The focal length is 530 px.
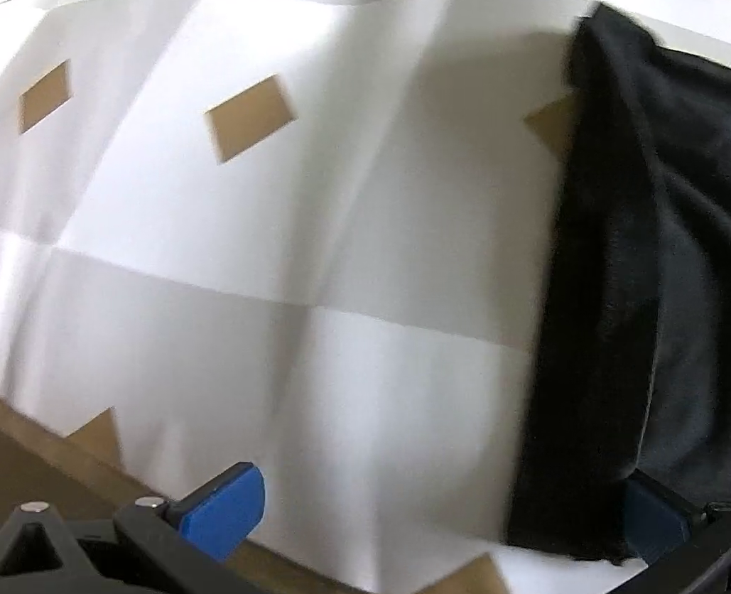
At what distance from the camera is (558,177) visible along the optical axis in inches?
7.42

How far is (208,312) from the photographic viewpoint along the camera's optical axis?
21.9 cm

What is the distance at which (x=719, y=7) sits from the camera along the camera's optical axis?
21.4 centimetres

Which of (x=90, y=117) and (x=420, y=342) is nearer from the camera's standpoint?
(x=420, y=342)

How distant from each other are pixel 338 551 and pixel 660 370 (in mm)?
120

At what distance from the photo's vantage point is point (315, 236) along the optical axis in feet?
0.70

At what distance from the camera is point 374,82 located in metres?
0.24

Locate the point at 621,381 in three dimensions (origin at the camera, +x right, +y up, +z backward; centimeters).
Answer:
(7.6, -2.5, -14.3)

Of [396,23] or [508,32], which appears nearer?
[508,32]

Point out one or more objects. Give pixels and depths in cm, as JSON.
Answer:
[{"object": "tabletop", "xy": [359, 152], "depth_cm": 22.6}]

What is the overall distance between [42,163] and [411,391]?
0.27 m

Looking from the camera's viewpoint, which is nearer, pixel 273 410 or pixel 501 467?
pixel 501 467

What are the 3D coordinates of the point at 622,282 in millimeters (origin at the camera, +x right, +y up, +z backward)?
(81, 6, -155)

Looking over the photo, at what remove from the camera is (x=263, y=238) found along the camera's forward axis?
22.7cm

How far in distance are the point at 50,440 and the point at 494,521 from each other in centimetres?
20.1

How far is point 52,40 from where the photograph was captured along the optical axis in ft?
1.06

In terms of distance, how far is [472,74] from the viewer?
22.3 centimetres
